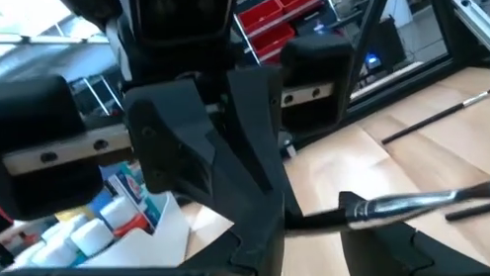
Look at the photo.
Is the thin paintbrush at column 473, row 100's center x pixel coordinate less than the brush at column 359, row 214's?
no
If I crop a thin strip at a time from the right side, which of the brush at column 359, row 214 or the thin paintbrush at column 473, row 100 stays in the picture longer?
the brush
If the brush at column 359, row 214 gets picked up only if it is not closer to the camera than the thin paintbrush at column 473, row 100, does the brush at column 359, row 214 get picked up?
no
